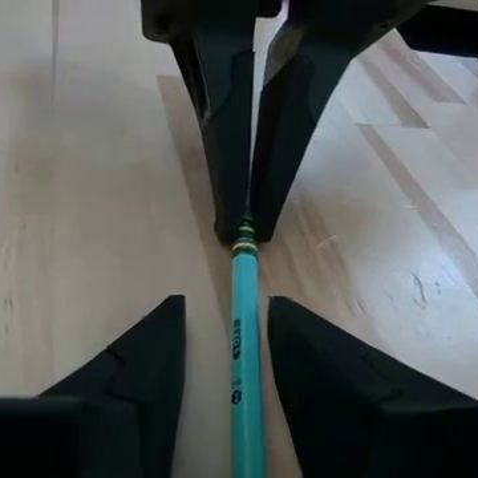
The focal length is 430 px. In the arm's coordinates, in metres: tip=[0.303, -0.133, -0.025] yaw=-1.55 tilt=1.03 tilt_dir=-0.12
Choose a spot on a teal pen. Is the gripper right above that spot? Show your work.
Teal pen: pixel (247, 413)
Spot straight below the gripper: (230, 318)
Gap right in the image ≈ 0.000 m
Gap up in the image ≈ -0.026 m
Image right, in the arm's axes = (cos(yaw), sin(yaw)) = (cos(-1.55), sin(-1.55)) = (0.021, -1.000)
Image up, in the arm's axes = (-sin(yaw), cos(yaw)) = (1.000, 0.021)
Move = gap right × image right + gap up × image up = 0.000 × (0.021, -1.000) + (-0.026) × (1.000, 0.021) = (-0.026, -0.001) m
New position = tip + move = (0.303, -0.133) + (-0.026, -0.001) = (0.277, -0.134) m
Distance to move = √((-0.026)² + (-0.001)²) = 0.026 m
Lined up (within 0.02 m)? 0.026 ≥ 0.02, so no
